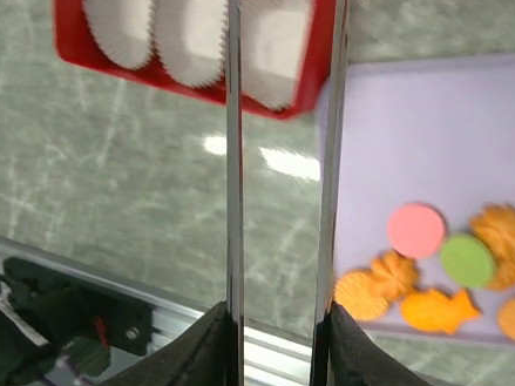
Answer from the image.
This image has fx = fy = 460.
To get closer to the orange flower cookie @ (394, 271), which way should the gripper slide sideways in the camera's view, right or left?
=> right
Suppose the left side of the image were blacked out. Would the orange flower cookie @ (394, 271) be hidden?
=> no
